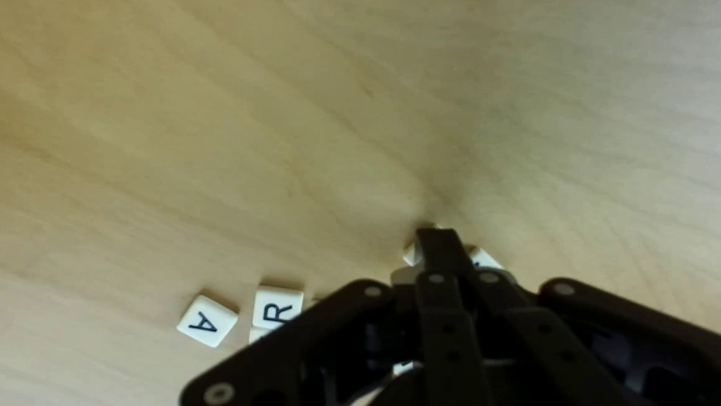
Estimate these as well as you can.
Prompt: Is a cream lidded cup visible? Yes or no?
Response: No

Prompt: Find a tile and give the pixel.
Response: 207,321

